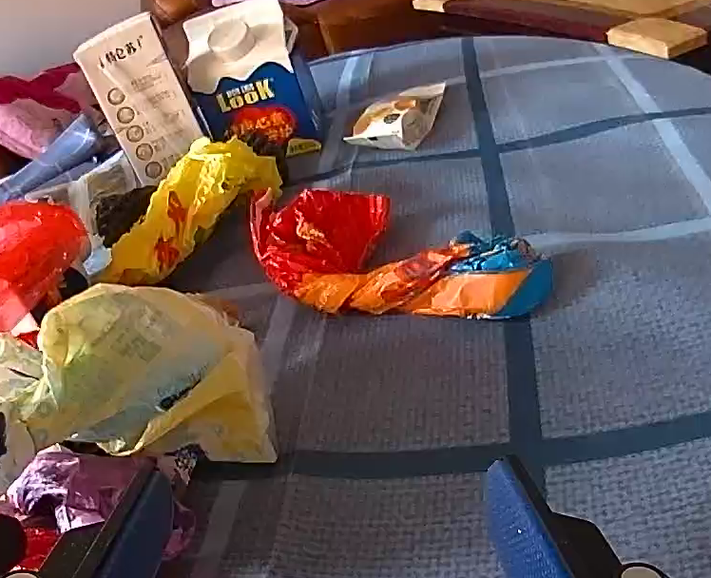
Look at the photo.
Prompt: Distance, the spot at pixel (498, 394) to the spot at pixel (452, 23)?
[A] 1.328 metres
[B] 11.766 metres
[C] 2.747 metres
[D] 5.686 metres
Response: A

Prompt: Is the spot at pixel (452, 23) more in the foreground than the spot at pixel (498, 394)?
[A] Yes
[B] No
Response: B

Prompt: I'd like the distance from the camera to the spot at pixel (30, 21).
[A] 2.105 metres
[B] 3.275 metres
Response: A

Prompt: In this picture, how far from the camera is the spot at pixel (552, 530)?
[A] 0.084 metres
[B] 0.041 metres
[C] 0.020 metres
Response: A

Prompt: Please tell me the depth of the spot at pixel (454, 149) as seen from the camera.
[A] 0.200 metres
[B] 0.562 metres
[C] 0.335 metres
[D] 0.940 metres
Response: C

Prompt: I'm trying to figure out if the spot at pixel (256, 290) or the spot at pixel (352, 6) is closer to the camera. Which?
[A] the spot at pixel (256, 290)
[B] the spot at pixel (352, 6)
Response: A

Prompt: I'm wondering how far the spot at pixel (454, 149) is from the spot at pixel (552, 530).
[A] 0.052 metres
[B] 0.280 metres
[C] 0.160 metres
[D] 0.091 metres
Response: B

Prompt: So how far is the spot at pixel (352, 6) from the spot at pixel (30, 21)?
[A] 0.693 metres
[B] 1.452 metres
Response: B

